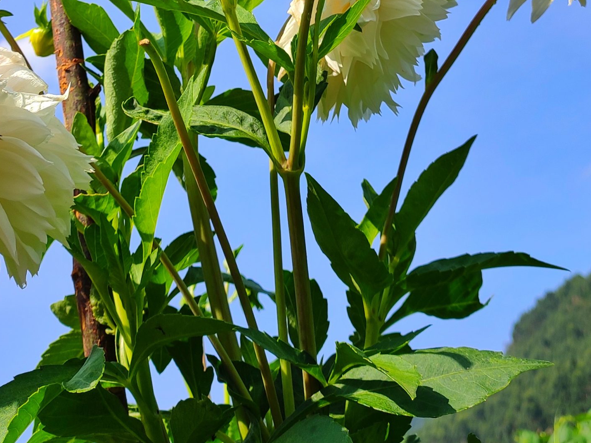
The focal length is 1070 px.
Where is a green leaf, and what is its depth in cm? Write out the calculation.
Location: (429, 379)
Edge pixels: (325, 390), (548, 362)
Size in pixels = sqrt((548 - 325)^2 + (390 - 362)^2) = 225 px
Real size ≈ 10.8 cm
Depth = focal length * real size / size in pixels = 1070 * 10.8 / 225 = 51.4 cm
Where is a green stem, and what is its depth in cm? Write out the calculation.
Location: (214, 222)
Edge pixels: (147, 40), (281, 420)
Size in pixels = sqrt((281 - 147)^2 + (420 - 40)^2) = 403 px
Real size ≈ 21.4 cm
Depth = focal length * real size / size in pixels = 1070 * 21.4 / 403 = 56.8 cm
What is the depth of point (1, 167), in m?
0.531
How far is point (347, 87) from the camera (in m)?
0.671
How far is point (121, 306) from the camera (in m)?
0.588
